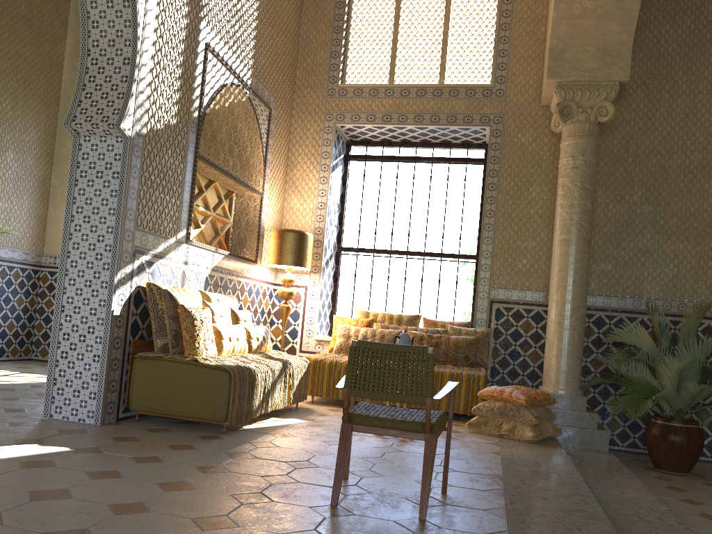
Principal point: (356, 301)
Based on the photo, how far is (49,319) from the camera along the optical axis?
40.9 ft

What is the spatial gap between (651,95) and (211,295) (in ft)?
25.8

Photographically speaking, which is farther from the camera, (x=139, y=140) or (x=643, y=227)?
(x=643, y=227)

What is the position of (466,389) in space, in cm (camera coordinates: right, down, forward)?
(168, 132, 930)

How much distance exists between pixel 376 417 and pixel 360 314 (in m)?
6.25

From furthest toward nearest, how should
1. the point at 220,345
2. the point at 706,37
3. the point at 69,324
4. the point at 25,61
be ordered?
1. the point at 25,61
2. the point at 706,37
3. the point at 220,345
4. the point at 69,324

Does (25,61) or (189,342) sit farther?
(25,61)

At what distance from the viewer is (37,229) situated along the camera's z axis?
12.4 meters

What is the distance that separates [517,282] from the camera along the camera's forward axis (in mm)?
10536

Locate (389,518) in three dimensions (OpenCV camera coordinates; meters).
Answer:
(0.23, 1.51, 4.28)

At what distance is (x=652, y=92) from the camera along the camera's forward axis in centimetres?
1023

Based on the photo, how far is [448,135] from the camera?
1148 centimetres

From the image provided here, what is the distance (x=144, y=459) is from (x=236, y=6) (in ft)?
22.1

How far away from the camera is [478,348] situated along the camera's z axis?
1009 centimetres

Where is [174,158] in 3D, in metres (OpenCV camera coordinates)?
(-2.24, -1.76, 7.62)

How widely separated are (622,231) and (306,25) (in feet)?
22.6

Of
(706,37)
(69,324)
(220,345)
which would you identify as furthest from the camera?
(706,37)

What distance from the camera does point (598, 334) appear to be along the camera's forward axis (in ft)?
33.5

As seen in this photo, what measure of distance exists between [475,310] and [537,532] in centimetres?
661

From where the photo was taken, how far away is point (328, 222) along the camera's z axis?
11.5 m

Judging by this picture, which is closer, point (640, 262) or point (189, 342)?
point (189, 342)

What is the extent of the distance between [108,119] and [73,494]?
4.07 meters

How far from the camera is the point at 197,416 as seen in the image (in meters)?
6.69
